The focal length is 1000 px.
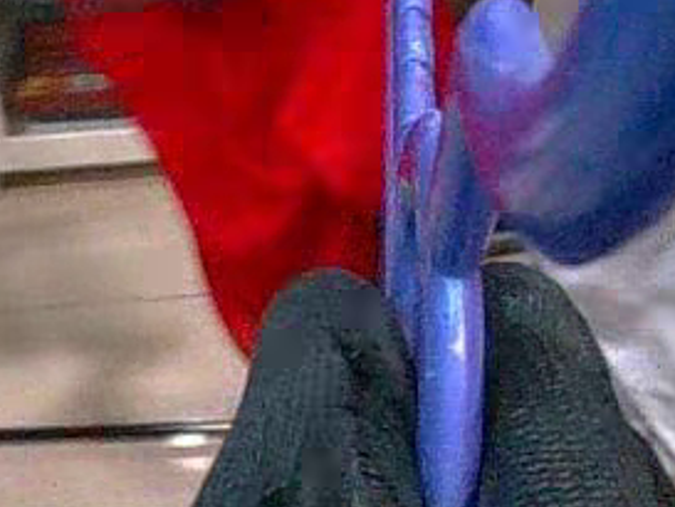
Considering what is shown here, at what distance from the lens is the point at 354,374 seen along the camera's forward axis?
7.1 cm

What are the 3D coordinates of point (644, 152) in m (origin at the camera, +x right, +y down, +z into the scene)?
(0.018, -0.006, 0.060)

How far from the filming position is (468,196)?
68 millimetres

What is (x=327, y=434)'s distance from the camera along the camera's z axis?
0.214 ft

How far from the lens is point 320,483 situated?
6.2 cm

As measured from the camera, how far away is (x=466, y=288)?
75mm

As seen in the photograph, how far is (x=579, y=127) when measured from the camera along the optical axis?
0.061 m

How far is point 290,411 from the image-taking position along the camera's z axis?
6.9 centimetres

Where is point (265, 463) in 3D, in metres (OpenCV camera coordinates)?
(-0.005, 0.014, 0.066)

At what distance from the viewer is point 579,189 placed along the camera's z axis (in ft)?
0.201

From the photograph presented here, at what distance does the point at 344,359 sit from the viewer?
0.072 meters
